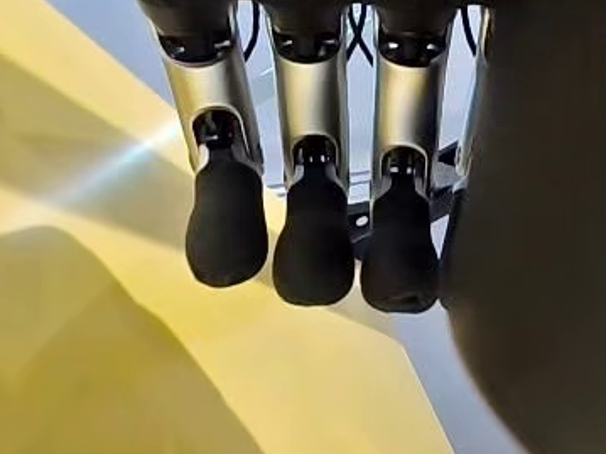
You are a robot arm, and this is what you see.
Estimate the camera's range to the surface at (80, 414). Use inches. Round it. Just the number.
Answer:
5
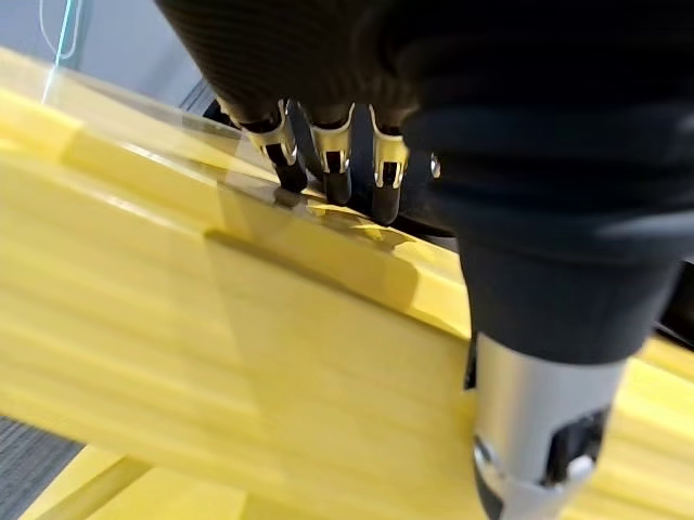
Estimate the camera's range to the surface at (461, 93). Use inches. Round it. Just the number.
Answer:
2
